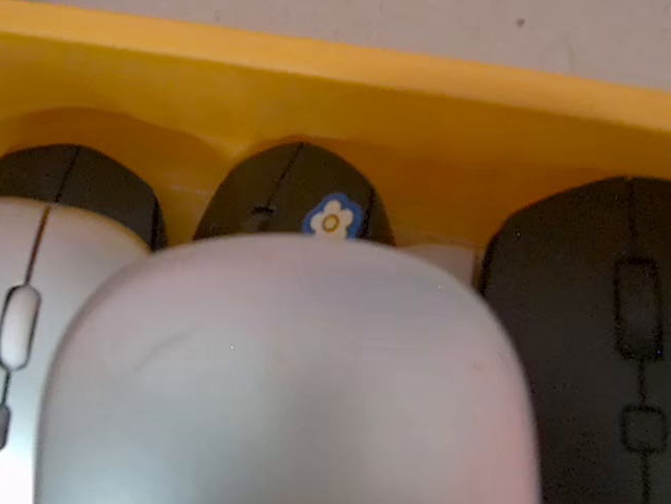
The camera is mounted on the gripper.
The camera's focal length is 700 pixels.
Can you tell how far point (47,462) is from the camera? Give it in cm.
8.5 centimeters, roughly.

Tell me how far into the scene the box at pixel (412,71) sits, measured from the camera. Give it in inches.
It's 4.6 inches away.

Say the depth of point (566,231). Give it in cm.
12.9 centimeters or so.

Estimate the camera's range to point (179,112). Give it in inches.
Around 6.1 inches.

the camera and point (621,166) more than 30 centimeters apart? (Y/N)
N

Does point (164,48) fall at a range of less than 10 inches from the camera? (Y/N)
Y

